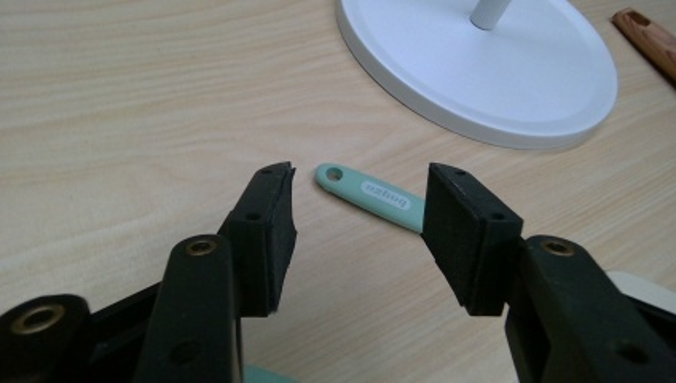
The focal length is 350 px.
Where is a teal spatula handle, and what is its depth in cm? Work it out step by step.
Position in the image: (378, 197)
Opposite edges: (365, 208), (378, 179)
Apparent size = √((378 - 365)² + (208 - 179)²) = 32 px
Real size ≈ 1.5 cm
Depth = focal length × real size / apparent size = 350 × 1.5 / 32 = 16.4 cm
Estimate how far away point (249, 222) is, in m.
0.075
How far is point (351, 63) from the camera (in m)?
0.212
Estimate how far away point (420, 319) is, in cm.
14.2
